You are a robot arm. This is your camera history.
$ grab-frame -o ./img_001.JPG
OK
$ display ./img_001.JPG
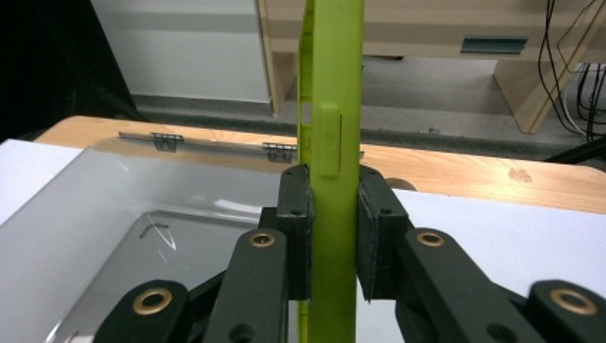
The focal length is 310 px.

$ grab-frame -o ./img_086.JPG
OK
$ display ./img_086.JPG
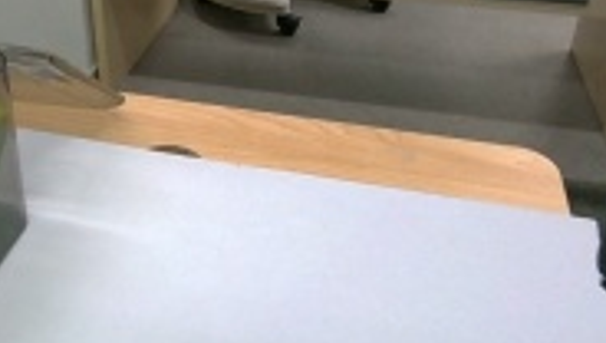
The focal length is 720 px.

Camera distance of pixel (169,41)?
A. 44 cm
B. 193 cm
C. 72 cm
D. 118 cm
B.
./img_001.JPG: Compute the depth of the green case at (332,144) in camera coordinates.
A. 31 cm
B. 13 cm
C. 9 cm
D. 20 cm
C.
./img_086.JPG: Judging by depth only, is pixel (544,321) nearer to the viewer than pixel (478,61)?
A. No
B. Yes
B.
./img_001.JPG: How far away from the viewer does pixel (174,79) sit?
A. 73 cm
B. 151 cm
B.
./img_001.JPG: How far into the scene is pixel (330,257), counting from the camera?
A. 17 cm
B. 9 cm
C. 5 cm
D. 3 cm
B.
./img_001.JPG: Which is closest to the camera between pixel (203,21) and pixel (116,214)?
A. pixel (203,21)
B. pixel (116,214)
B.
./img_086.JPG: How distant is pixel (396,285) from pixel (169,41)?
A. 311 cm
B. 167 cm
B.
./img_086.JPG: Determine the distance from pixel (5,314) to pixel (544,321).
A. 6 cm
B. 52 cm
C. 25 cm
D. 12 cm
C.
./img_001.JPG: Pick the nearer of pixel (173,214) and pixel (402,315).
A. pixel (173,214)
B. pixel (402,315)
B.
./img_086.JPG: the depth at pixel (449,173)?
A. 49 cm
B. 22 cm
A.
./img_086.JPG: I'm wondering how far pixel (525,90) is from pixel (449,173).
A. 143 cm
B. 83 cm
A.
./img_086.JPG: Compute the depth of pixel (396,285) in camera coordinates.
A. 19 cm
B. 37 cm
B.
